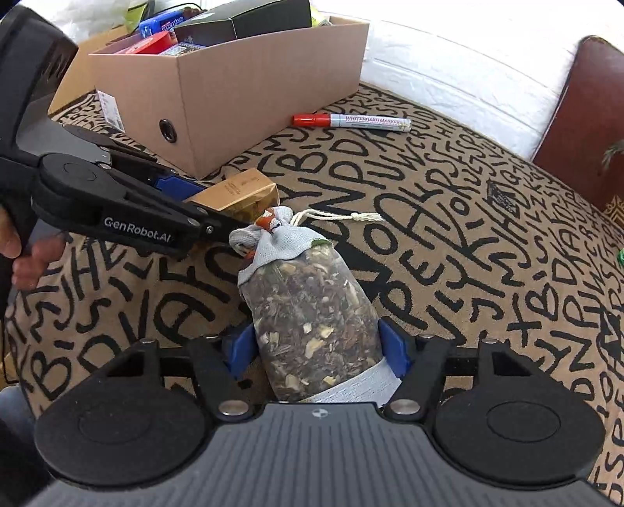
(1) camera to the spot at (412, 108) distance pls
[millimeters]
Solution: About 391 mm
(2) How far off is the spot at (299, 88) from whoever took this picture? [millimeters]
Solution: About 292 mm
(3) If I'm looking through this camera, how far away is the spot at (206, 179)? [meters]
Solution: About 0.247 m
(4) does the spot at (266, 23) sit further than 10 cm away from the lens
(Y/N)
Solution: Y
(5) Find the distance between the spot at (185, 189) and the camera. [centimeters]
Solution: About 19.7 cm
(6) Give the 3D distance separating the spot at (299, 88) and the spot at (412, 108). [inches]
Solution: About 7.7 in
